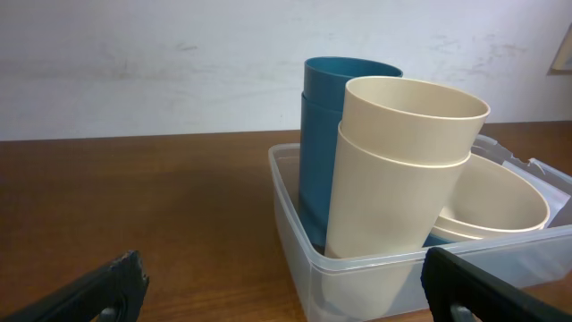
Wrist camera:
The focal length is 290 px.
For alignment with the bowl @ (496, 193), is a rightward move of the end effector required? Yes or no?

yes

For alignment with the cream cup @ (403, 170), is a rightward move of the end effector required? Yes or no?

yes

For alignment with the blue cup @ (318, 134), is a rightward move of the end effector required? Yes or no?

yes

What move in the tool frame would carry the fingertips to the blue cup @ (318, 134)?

right 3.0 cm, down 2.6 cm and forward 18.8 cm

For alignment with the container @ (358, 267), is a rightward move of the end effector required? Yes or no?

yes

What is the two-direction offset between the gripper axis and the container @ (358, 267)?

right 5.2 cm and down 8.8 cm

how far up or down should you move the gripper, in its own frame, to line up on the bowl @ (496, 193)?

down 11.2 cm

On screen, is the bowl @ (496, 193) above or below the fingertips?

above

